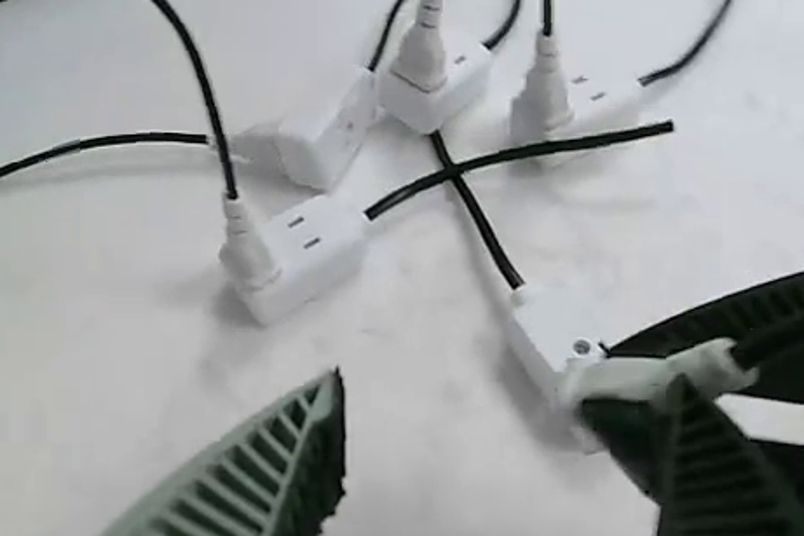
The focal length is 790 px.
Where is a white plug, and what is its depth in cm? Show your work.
Location: (314, 241)
Edge pixels: (235, 291), (364, 218)
Span in pixels = √((364 − 235)² + (291 − 218)²) = 148 px
Physical span ≈ 5.7 cm
Depth = focal length × physical span / span in pixels = 790 × 5.7 / 148 = 30.4 cm
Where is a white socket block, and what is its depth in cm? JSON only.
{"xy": [424, 110], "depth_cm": 32.0}
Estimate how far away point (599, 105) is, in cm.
32.2
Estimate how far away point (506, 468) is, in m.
0.255
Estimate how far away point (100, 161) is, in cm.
35.1
